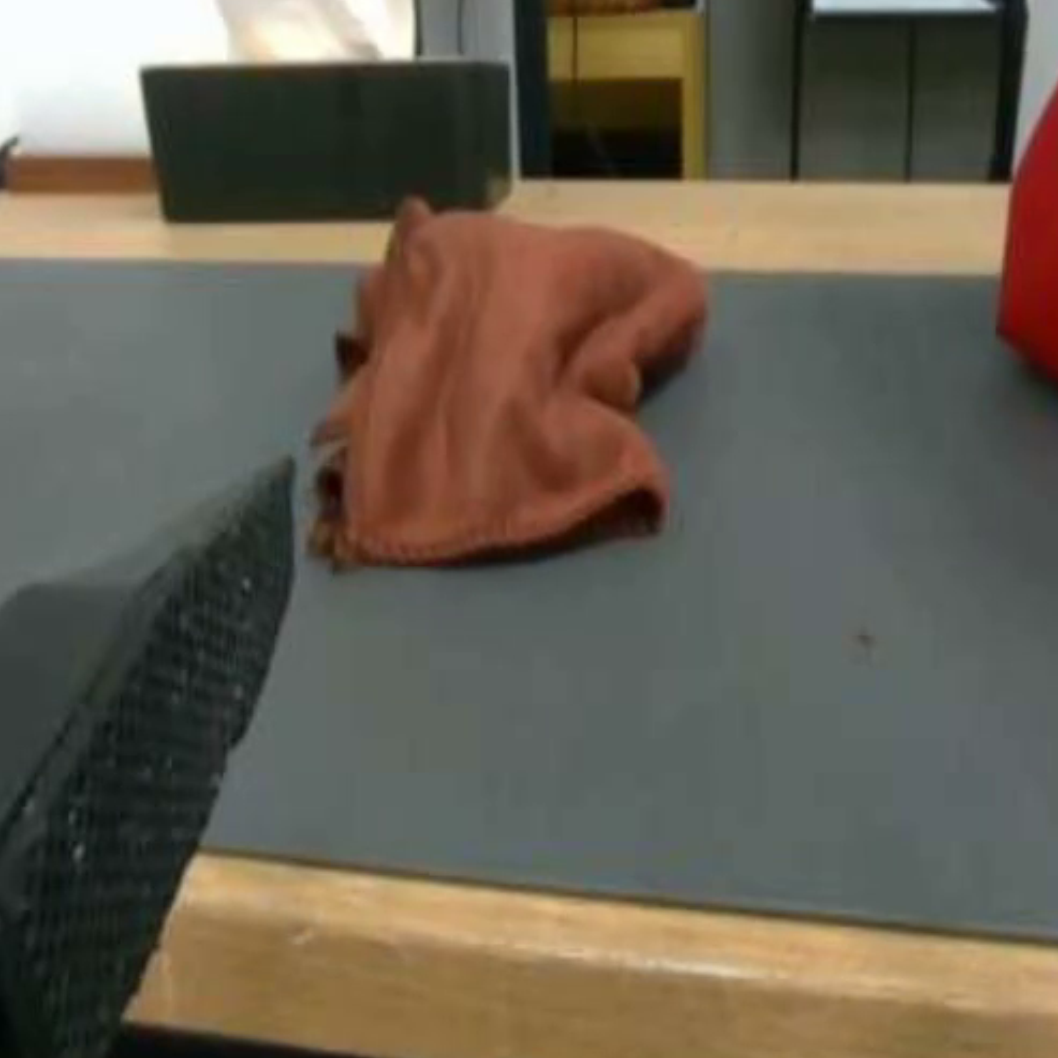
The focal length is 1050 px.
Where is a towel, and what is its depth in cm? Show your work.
Location: (505, 393)
Endpoints: (342, 377), (637, 421)
Apparent size = √((637 − 342)² + (421 − 377)²) = 298 px
Actual size ≈ 9.2 cm
Depth = focal length × actual size ÷ apparent size = 1050 × 9.2 ÷ 298 = 32.4 cm
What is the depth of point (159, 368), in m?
0.435
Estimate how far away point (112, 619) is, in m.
0.089
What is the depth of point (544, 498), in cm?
29.2
